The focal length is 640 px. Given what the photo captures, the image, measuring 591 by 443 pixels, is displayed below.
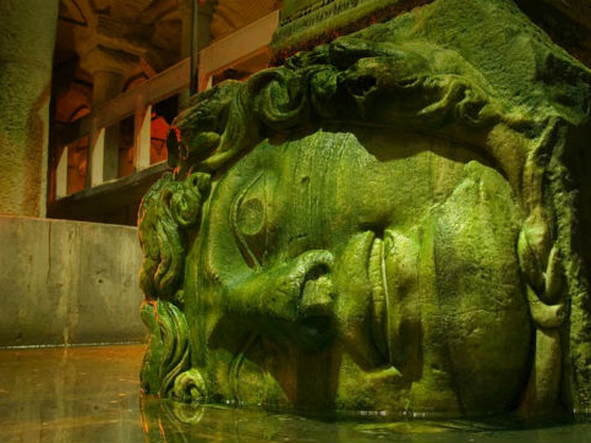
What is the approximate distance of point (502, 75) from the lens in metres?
1.79

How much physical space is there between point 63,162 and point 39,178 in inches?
187

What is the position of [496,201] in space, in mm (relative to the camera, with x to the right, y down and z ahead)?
(532, -53, 1670)

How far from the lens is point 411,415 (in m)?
1.65

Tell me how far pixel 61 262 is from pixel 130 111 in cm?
454

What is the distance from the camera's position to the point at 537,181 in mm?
1641

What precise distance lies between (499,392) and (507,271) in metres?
0.31

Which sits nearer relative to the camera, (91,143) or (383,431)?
(383,431)

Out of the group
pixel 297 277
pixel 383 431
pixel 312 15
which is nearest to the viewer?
pixel 383 431

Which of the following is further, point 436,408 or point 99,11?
point 99,11

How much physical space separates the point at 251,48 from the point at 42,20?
2.04 meters

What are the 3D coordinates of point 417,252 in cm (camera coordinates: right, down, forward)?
(33, 8, 169)

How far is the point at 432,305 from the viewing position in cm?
165

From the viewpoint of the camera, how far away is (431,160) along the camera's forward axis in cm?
178

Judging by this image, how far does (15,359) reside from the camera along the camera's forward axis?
3737 mm

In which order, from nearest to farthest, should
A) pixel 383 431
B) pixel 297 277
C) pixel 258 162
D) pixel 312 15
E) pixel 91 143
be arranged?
pixel 383 431 → pixel 297 277 → pixel 258 162 → pixel 312 15 → pixel 91 143

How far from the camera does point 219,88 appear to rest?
91.5 inches

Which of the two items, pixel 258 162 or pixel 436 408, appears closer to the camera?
pixel 436 408

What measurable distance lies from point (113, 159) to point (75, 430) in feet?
28.0

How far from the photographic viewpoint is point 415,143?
5.96 feet

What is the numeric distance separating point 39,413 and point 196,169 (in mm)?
938

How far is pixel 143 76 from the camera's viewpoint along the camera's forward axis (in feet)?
47.4

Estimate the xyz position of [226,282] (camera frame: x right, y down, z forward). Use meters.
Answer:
(-0.22, 0.19, 2.03)
